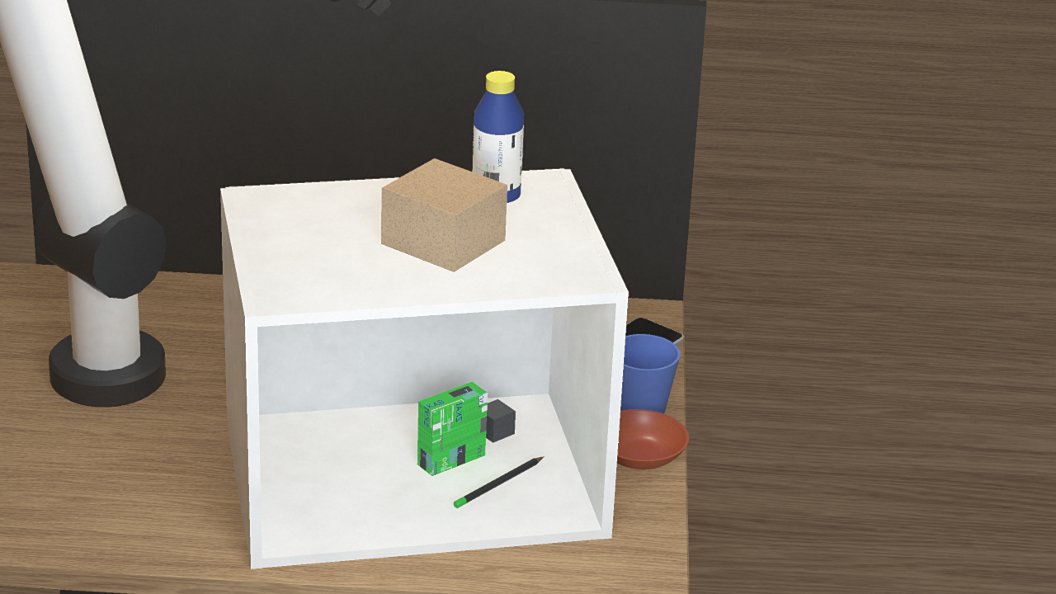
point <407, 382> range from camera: 2.7 metres.
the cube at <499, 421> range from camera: 2.7 metres.
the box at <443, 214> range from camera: 2.4 metres.
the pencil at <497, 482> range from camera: 2.6 metres.
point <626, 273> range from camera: 3.3 metres.
